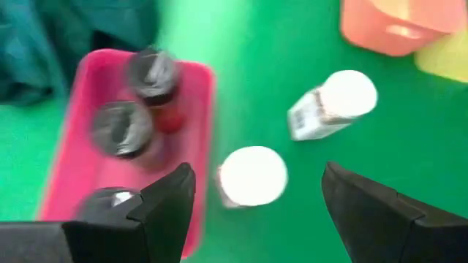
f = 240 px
How is the white-capped jar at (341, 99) positioned relative to the camera? Give its x, y, z in mm, where the axes are x right, y down, z forward.
Answer:
(97, -31, 216)
